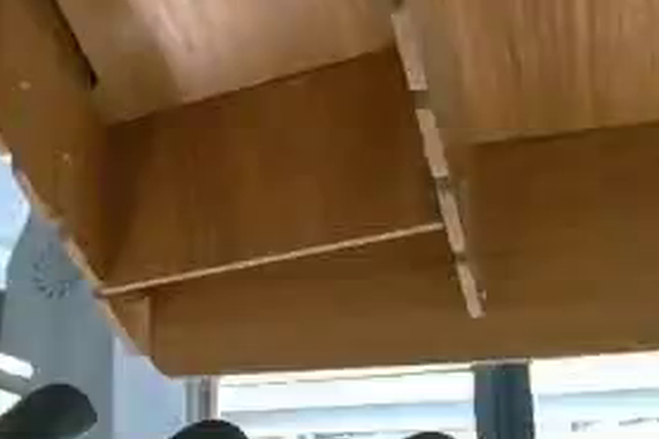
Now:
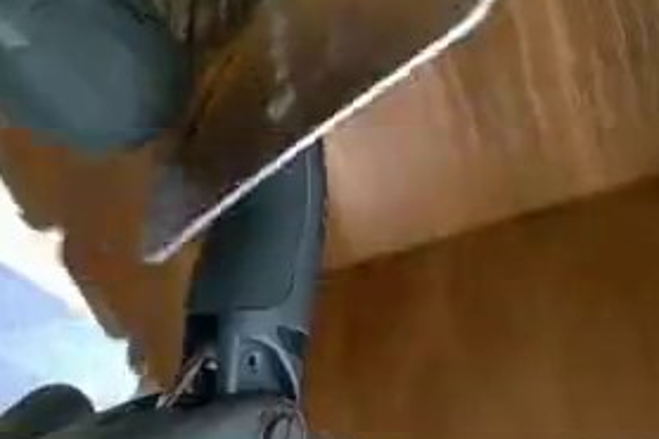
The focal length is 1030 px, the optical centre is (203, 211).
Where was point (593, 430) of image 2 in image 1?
[332, 220]
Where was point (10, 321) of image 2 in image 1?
out of view
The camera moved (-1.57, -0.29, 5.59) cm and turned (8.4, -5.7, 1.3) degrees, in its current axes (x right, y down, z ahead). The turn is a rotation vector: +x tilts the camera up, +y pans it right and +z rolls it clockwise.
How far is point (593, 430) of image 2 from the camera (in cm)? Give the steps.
In image 1: (332, 220)
Lens distortion: small
With the camera's turn undone = (332, 220) rotated by (-8.4, 5.7, -1.3) degrees = (442, 370)
Disparity in x = 442 - 593 = -151 px
Pixels from centre = 442 - 203 = 239 px
Depth = (focal length * move right - pixels from centre * move ahead) / disparity = (1030 * (-1.57) - 239 * 5.59) / (-151) = (-1617.1 - 1336.01) / (-151) = -2953.11 / (-151) = 19.6 cm
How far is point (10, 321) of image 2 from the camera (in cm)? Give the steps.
In image 1: out of view, so can't triangulate
Estimated depth: about 241.2 cm
